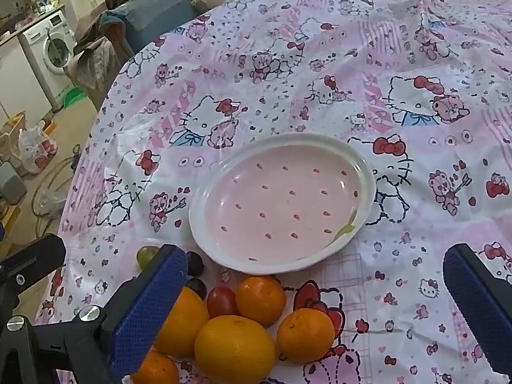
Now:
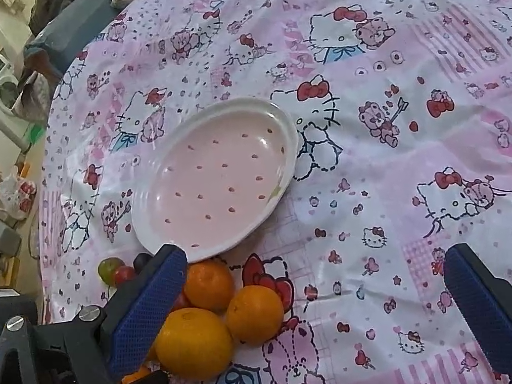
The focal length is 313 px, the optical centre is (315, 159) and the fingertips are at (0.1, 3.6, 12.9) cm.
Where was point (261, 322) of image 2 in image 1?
[314, 343]
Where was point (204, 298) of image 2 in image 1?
[257, 310]
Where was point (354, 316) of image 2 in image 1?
[401, 352]
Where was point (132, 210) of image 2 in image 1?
[187, 207]
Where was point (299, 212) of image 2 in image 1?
[364, 253]
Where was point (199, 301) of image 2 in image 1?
[249, 312]
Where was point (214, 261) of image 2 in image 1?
[272, 279]
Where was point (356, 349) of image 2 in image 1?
[398, 381]
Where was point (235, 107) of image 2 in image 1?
[313, 142]
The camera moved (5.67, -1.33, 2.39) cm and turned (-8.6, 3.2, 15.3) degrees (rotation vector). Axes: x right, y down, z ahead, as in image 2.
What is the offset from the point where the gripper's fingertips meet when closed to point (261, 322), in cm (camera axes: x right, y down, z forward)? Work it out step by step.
Match in image 1: (314, 343)
Lens distortion: too large to triangulate
Depth: about 19.2 cm
Right of the camera: about -3.7 cm
Down from the camera: about 11.2 cm
Offset = (right, down, depth) - fingertips = (-3.7, 11.2, 19.2) - (0.1, 3.6, 12.9) = (-3.8, 7.6, 6.3) cm
Would the fingertips close on that exact spot? no
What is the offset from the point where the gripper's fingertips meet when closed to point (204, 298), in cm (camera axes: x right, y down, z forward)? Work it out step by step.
Match in image 1: (257, 310)
Lens distortion: too large to triangulate
Depth: about 21.9 cm
Right of the camera: about -8.7 cm
Down from the camera: about 11.0 cm
Offset = (right, down, depth) - fingertips = (-8.7, 11.0, 21.9) - (0.1, 3.6, 12.9) = (-8.8, 7.4, 9.0) cm
Would the fingertips close on that exact spot? no
